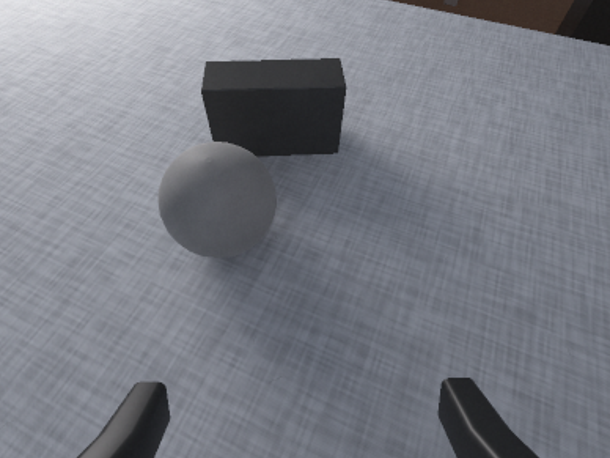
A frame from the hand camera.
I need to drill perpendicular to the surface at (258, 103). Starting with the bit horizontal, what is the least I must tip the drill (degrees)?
~0°.

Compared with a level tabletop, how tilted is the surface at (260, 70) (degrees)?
~0°.

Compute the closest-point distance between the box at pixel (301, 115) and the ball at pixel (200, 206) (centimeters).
~3.4 cm.

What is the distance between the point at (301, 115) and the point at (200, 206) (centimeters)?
~11.0 cm.

